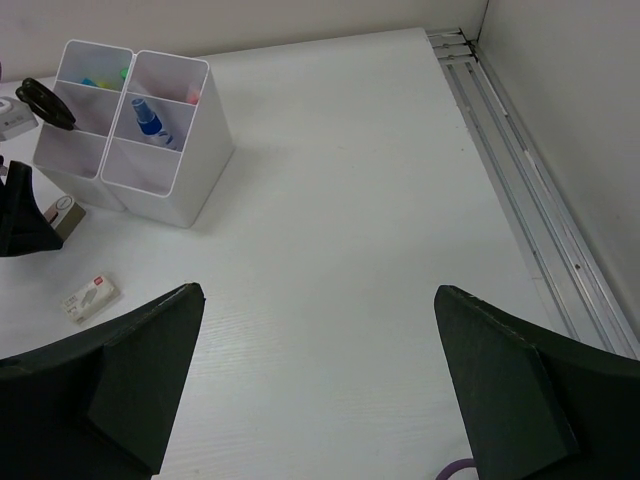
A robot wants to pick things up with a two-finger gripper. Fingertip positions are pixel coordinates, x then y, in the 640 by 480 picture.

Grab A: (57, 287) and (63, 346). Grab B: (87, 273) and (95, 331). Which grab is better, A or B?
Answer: B

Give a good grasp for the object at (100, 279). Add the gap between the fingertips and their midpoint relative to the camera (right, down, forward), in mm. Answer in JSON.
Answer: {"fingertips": [[64, 322], [121, 279]], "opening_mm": 74, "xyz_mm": [-251, 70, 440]}

